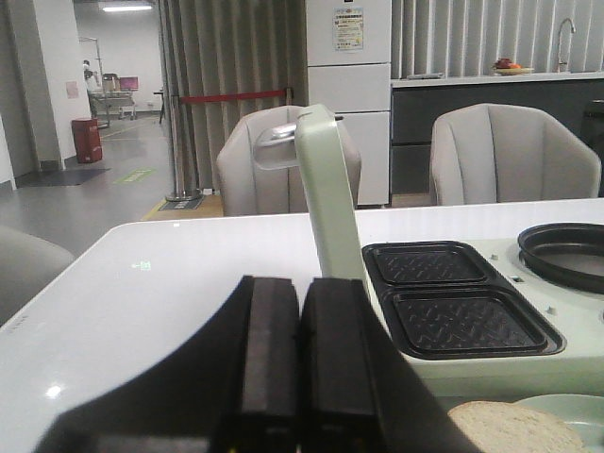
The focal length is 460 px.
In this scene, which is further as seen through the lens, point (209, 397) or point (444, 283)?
point (444, 283)

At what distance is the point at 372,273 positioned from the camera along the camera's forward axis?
1.719 ft

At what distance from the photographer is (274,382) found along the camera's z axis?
7.8 centimetres

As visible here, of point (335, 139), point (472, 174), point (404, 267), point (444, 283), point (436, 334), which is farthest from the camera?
point (472, 174)

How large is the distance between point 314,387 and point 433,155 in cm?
131.7

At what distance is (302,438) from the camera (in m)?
0.072

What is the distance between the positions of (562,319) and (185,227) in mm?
666

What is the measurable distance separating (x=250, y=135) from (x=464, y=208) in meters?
0.844

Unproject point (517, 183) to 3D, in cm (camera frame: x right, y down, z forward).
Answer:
(63.3, -6.5, 137.4)

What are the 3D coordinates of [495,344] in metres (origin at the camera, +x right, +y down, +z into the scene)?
(0.158, 0.114, 0.381)

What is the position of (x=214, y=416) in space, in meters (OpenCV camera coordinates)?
(-0.012, 0.029, 0.065)

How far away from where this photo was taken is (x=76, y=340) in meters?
0.522

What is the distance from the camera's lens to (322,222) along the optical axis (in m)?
0.332

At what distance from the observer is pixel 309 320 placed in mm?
96

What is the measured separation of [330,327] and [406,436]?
0.028 metres

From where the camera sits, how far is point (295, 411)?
2.86 inches

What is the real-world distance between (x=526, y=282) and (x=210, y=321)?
458 mm

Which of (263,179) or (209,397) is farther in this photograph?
(263,179)

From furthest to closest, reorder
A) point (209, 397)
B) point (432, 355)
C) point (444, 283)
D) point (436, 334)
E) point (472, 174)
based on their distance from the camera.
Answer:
point (472, 174) > point (444, 283) > point (436, 334) > point (432, 355) > point (209, 397)

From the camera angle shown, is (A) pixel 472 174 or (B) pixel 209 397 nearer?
(B) pixel 209 397

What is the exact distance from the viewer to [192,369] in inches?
3.00

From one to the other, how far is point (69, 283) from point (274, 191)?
3.249 feet

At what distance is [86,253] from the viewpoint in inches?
30.66
